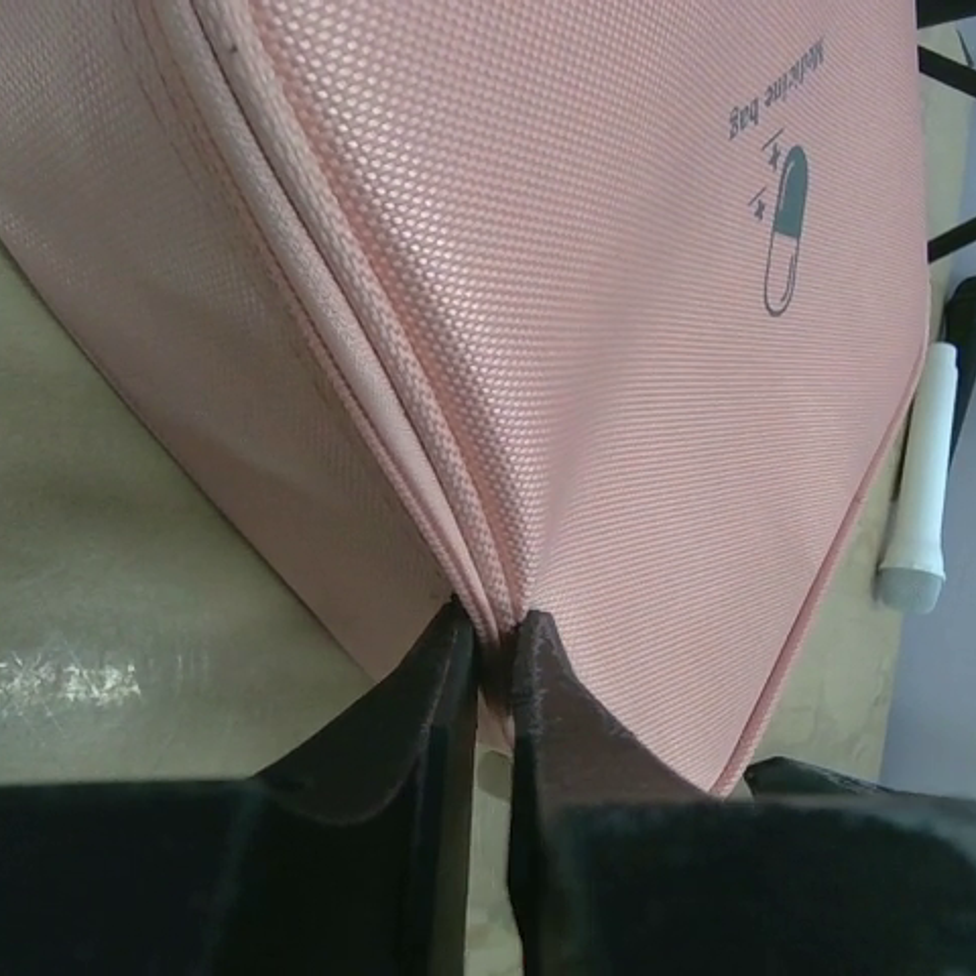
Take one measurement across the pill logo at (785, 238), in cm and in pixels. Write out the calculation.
Physical size ≈ 4.1 cm
Endpoints: (776, 316), (796, 146)
Size in pixels = sqrt((796 - 776)^2 + (316 - 146)^2) = 171 px
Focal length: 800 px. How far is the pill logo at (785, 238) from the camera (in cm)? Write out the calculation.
Distance = focal length * physical size / size in pixels = 800 * 4.1 / 171 = 19.2 cm
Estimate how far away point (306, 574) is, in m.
0.184
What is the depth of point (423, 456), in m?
0.114
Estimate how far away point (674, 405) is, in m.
0.165
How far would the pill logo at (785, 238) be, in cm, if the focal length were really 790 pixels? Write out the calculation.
Distance = focal length * physical size / size in pixels = 790 * 4.1 / 171 = 18.9 cm
